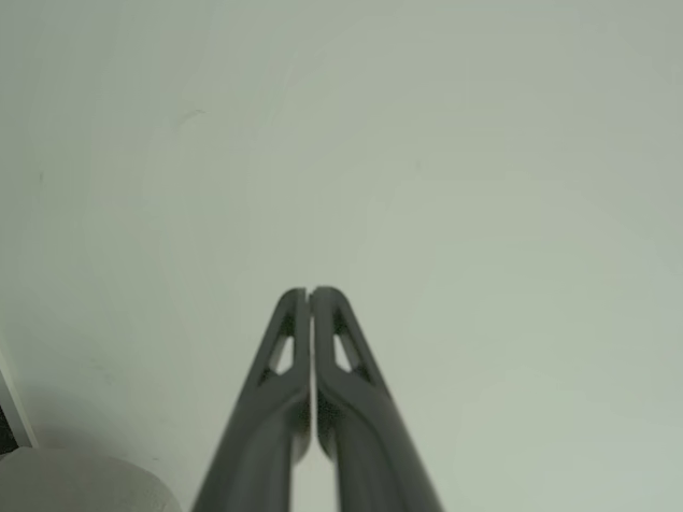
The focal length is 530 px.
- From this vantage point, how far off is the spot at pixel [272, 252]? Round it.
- 63 cm
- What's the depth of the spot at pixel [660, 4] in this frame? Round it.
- 51 cm
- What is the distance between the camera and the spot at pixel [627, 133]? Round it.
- 57 cm
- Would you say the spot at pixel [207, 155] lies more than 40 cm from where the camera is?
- yes
